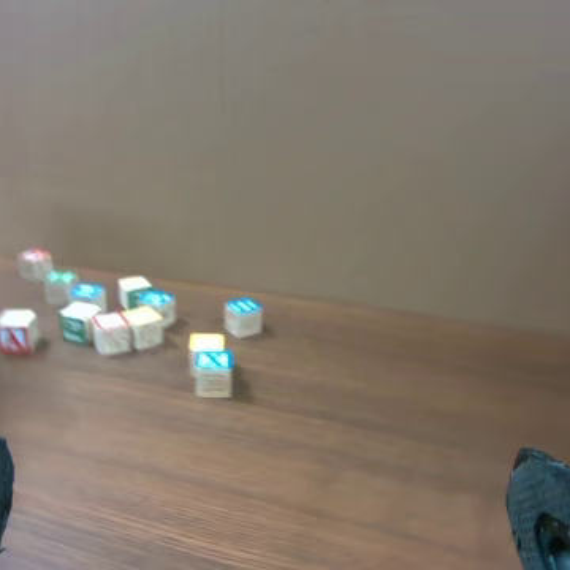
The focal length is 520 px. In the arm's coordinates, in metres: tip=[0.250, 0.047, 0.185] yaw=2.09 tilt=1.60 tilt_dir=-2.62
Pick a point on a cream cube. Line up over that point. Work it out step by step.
Cream cube: at (144, 319)
Going straight down, the gripper lands: below the image
Error right in the image ≈ -0.111 m
Error up in the image ≈ 0.386 m
Image right, in the arm's axes = (cos(yaw), sin(yaw)) = (cos(2.09), sin(2.09)) = (-0.496, 0.868)
Image up, in the arm's axes = (-sin(yaw), cos(yaw)) = (-0.868, -0.496)
Move = error right × image right + error up × image up = -0.111 × (-0.496, 0.868) + 0.386 × (-0.868, -0.496) = (-0.280, -0.288) m
New position = tip + move = (0.250, 0.047) + (-0.280, -0.288) = (-0.030, -0.241) m
Distance to move = √((-0.280)² + (-0.288)²) = 0.402 m
Already lined up (within 0.02 m)? 0.402 ≥ 0.02, so no
